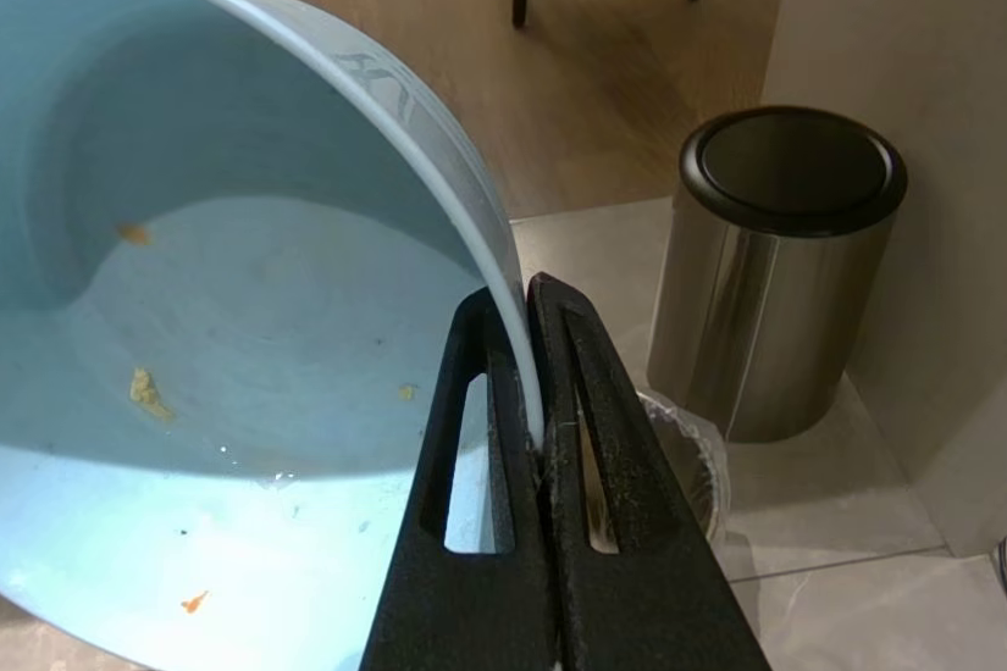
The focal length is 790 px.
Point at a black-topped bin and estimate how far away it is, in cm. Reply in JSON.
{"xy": [781, 259], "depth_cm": 69.9}
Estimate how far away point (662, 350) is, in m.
0.91
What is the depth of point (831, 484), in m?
0.85
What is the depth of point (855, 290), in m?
0.74
